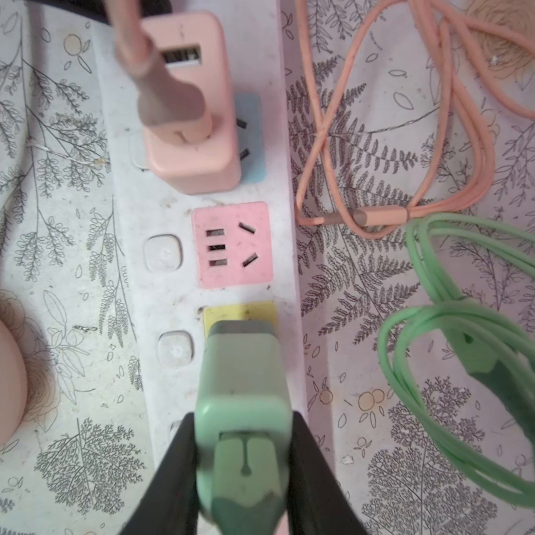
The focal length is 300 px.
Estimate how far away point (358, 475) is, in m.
0.184
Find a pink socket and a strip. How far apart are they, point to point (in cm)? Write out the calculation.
Pink socket: at (233, 243), depth ≈ 13.4 cm
Strip: at (117, 185), depth ≈ 13.0 cm
Offset in the image plane ≈ 5.5 cm
Depth offset = 13.4 − 13.0 = 0.4 cm
Total distance = √(offset in the image plane² + depth offset²) = √(5.5² + 0.4²) = 5.5 cm
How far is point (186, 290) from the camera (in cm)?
13.6
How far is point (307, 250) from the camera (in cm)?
16.6
